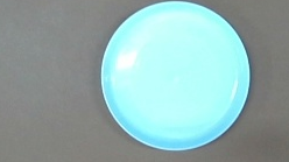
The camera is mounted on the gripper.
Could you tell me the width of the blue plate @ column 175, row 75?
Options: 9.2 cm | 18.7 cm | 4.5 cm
18.7 cm
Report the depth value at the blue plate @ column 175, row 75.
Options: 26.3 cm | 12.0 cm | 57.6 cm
57.6 cm
